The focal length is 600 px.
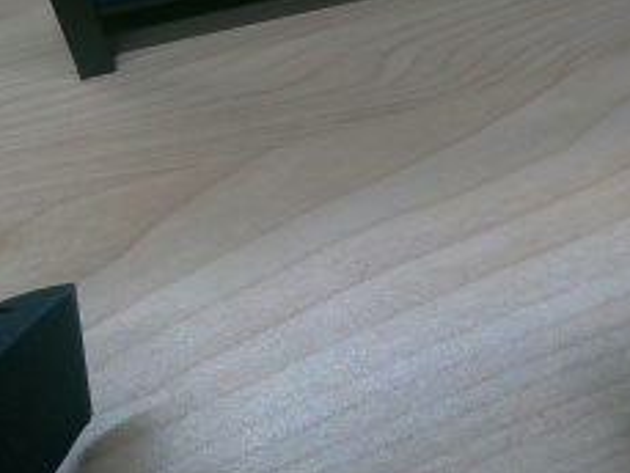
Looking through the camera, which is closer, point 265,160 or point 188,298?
point 188,298

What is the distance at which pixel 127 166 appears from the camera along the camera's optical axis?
0.127m

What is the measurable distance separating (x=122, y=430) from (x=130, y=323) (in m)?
0.019

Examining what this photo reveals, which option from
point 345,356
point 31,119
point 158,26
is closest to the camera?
point 345,356

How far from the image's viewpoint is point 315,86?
0.142 meters

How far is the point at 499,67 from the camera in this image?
14.5cm

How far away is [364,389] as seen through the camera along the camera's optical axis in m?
0.092

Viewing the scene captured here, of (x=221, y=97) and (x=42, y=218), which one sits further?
(x=221, y=97)

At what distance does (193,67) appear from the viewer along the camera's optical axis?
0.488ft

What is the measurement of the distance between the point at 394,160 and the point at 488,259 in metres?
0.030

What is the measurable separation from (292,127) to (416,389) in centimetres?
6.6

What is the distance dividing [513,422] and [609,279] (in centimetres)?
3.4

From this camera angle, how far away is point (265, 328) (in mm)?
100

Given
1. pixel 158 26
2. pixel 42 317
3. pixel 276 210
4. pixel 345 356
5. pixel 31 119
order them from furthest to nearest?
1. pixel 158 26
2. pixel 31 119
3. pixel 276 210
4. pixel 345 356
5. pixel 42 317

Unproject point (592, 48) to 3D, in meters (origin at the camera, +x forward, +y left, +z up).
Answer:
(0.148, -0.068, 0.046)

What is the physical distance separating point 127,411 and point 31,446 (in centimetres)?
2.3

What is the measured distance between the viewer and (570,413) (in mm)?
88

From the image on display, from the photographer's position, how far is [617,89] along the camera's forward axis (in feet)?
0.452

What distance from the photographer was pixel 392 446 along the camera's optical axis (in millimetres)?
86

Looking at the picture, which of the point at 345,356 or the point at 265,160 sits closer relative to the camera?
the point at 345,356

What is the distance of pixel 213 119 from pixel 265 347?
0.198ft

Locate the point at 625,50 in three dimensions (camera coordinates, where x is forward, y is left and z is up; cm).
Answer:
(14.7, -7.6, 4.5)

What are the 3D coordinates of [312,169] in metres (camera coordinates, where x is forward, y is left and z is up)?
(0.124, 0.001, 0.014)
